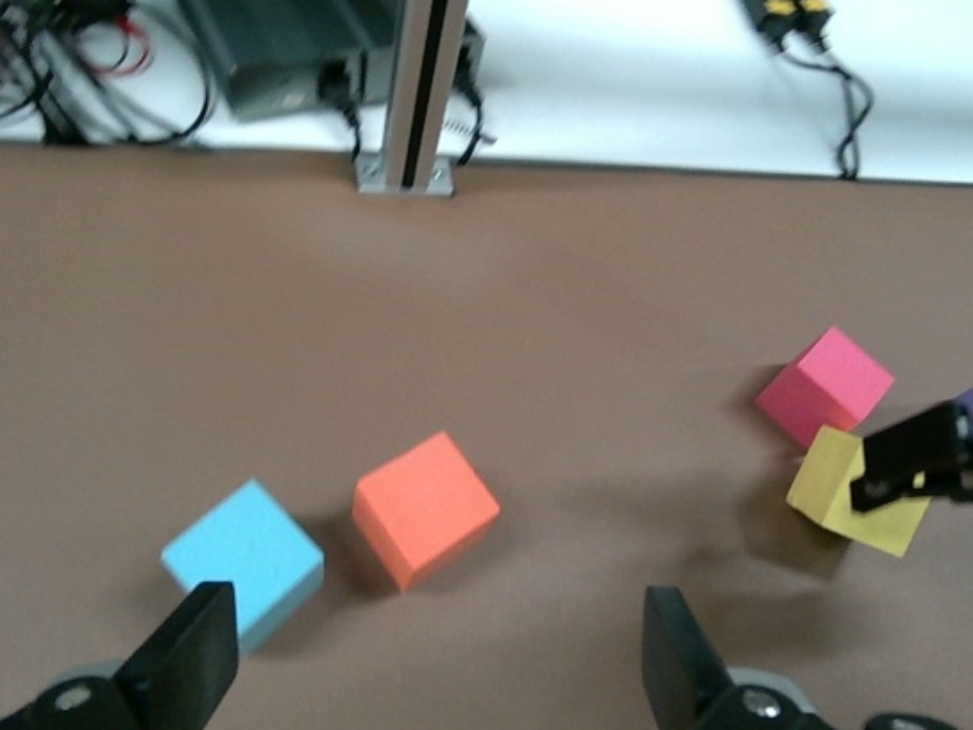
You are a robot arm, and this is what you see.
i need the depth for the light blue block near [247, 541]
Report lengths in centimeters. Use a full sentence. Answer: From where the picture was taken, the light blue block near [247, 541] is about 36.5 cm away.
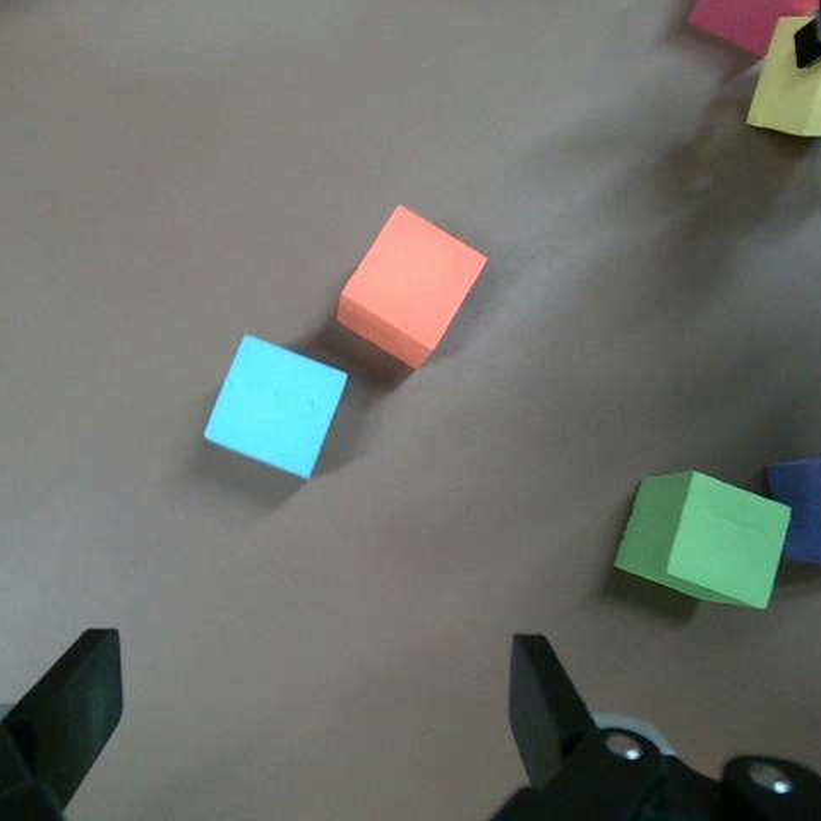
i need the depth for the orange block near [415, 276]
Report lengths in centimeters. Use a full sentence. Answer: From where the picture was taken, the orange block near [415, 276] is about 36.9 cm away.
